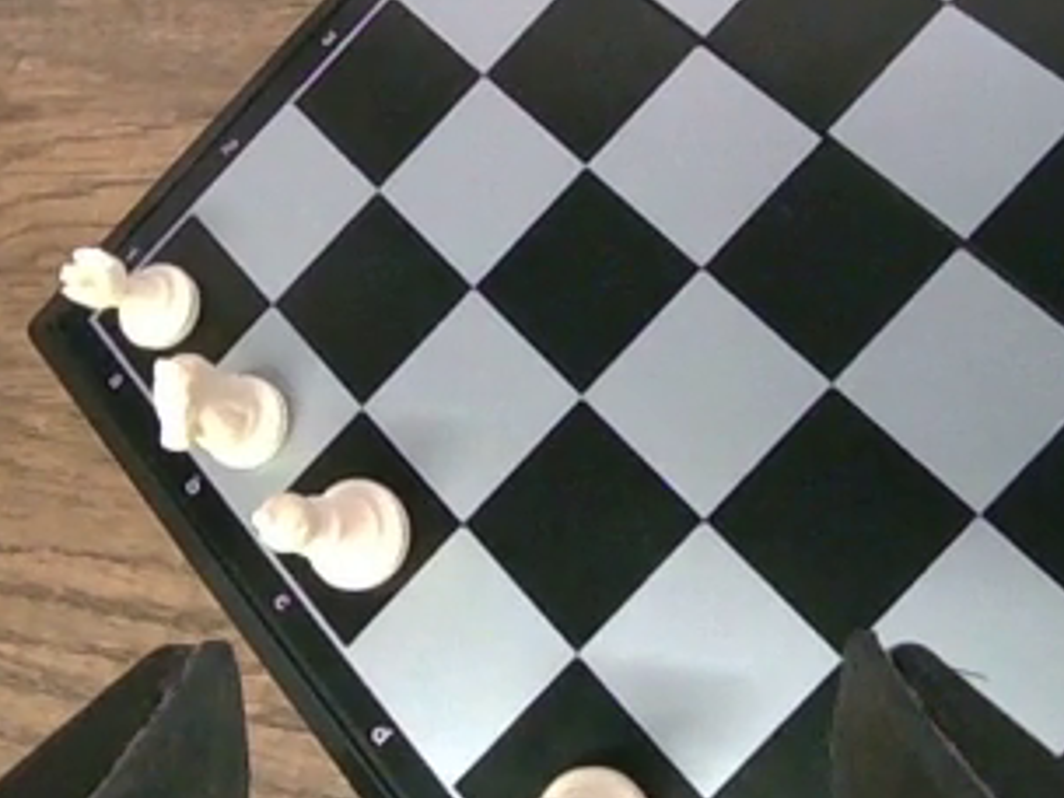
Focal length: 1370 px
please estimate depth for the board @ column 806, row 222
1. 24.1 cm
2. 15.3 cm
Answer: 1.
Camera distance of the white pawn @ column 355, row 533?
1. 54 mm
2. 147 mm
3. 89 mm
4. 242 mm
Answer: 4.
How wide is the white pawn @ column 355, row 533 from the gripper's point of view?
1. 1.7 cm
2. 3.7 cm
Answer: 1.
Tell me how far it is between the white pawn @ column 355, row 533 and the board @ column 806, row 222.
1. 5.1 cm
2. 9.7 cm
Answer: 2.
